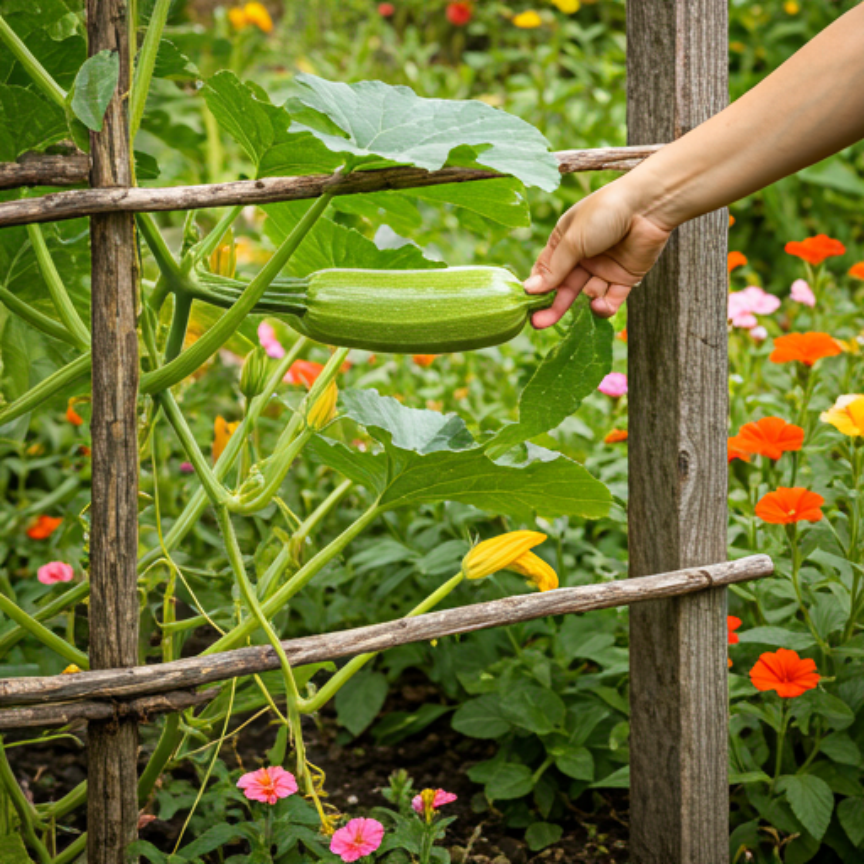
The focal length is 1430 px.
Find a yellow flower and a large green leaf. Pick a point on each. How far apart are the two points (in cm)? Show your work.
Yellow flower: pixel (510, 559), depth ≈ 100.6 cm
Large green leaf: pixel (422, 129), depth ≈ 91.6 cm
Gap in the image plane ≈ 29.1 cm
Depth gap = 100.6 - 91.6 = 9.0 cm
Distance = sqrt(gap in the image plane^2 + depth gap^2) = sqrt(29.1^2 + 9.0^2) = 30.5 cm
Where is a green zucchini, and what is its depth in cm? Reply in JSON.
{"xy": [394, 307], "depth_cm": 92.2}
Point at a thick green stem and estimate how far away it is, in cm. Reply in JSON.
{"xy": [235, 311], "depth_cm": 90.4}
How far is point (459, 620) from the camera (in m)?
0.977
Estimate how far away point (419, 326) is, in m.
0.925
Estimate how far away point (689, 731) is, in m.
1.036
